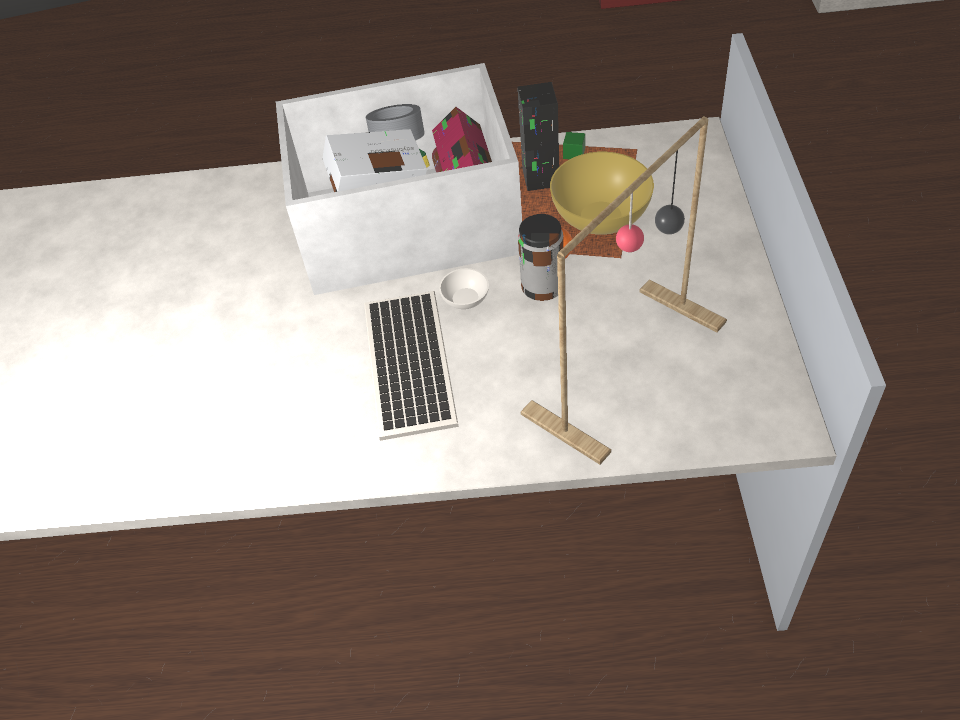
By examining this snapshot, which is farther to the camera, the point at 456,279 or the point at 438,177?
the point at 456,279

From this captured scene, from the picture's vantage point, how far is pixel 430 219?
1699 mm

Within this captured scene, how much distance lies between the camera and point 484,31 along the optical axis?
342.6cm

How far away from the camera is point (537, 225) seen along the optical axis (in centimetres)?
164.0

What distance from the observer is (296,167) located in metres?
1.82

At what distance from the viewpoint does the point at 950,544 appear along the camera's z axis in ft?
6.75

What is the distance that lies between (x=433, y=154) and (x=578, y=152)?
0.29m

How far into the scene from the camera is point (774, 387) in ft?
5.15

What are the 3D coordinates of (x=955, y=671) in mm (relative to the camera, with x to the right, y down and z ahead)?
(934, 612, 1890)

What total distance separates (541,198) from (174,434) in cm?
82.6

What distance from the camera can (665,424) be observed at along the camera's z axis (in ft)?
5.06

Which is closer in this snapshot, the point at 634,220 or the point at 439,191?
the point at 439,191

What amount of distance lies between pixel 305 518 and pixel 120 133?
5.584 feet

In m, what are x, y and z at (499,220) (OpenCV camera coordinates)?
(0.035, -0.251, 1.732)

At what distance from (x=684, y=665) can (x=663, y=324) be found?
73.6 cm

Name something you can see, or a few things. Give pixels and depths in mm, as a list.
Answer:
- ball (630, 238): 1355 mm
- jar (539, 256): 1635 mm

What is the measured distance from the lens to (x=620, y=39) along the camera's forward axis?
3.33 meters

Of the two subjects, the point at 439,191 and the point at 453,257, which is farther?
the point at 453,257
